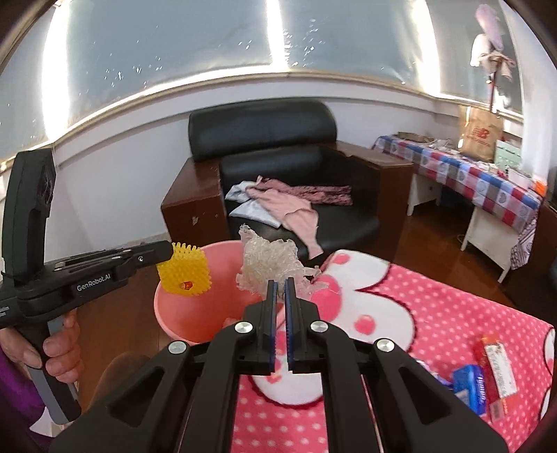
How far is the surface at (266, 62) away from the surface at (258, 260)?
1.317 metres.

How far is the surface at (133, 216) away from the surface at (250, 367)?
1.544 metres.

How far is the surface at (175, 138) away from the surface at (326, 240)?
1.034 metres.

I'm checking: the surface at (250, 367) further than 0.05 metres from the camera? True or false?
True.

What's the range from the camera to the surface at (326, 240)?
0.712 metres.

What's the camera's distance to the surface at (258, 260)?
0.146 metres.

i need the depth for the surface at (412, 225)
1.323 metres.

